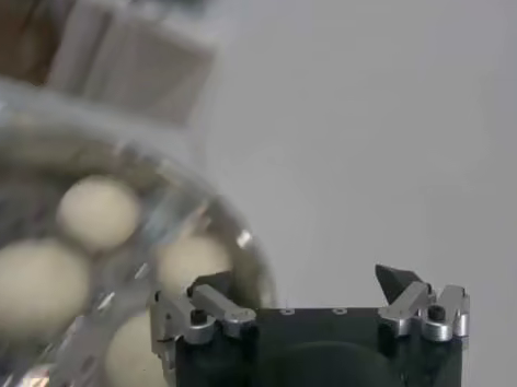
Camera distance of the baozi? Use a full sentence.
The estimated depth of the baozi from the camera is 35.4 cm.

Tell me if the baozi is wider than 4 cm.
yep

